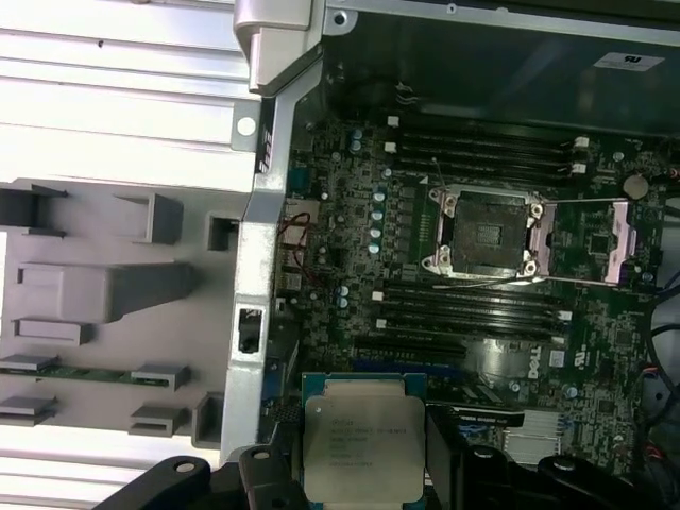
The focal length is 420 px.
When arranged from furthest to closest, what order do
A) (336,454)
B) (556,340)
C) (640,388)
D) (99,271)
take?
(640,388)
(556,340)
(99,271)
(336,454)

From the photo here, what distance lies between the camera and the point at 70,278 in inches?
8.42

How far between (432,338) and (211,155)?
240 millimetres

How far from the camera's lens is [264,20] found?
188 mm

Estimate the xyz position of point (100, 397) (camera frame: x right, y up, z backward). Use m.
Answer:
(-0.203, -0.117, -0.353)

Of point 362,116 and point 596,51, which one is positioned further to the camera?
point 362,116

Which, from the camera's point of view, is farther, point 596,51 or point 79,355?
point 79,355

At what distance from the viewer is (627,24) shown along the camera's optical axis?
19.2 centimetres

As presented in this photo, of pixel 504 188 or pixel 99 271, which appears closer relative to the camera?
pixel 99 271

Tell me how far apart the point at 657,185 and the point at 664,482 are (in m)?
0.244

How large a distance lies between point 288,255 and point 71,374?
0.204 metres

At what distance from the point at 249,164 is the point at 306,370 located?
0.584 feet

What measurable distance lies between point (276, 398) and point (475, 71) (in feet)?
0.748

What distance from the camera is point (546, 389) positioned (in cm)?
34.5

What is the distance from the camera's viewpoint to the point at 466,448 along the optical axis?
0.112m

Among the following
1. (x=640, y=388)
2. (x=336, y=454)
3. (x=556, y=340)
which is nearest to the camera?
(x=336, y=454)

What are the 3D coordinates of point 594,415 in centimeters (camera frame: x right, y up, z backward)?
(21.2, -12.9, -34.5)

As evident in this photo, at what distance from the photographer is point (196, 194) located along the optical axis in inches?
13.93

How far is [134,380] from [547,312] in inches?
13.33

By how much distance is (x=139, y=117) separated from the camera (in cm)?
35.5

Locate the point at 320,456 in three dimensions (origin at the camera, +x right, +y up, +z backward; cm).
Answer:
(-0.7, -6.8, -14.4)

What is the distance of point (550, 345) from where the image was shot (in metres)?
0.344

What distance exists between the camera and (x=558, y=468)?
10.0cm
